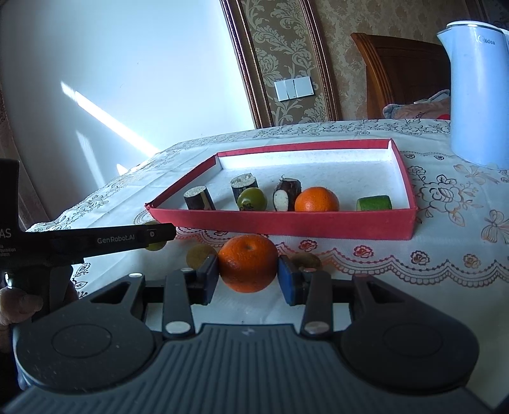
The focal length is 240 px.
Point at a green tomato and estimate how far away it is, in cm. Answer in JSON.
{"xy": [251, 199], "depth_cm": 26.6}
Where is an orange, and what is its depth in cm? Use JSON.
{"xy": [248, 258], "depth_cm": 13.2}
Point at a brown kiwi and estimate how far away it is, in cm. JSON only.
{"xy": [197, 255], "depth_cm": 21.4}
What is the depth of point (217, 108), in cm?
97.9
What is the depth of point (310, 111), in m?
1.008
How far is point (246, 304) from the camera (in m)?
0.172
